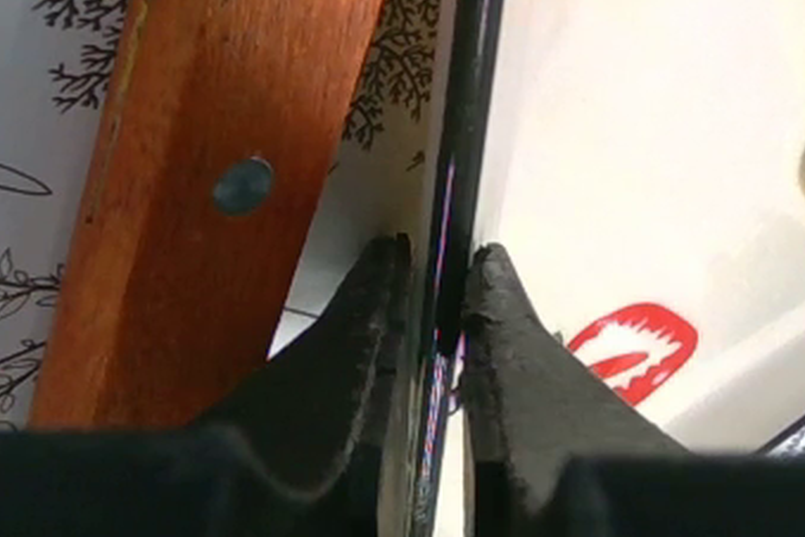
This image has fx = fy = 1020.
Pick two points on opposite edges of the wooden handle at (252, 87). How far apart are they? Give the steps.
True size ≈ 2.3 cm
Edges: (120, 52), (342, 111)
Apparent size = √((342 − 120)² + (111 − 52)²) = 230 px
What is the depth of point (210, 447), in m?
0.035
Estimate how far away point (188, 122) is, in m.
0.096
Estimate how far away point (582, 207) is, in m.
0.171
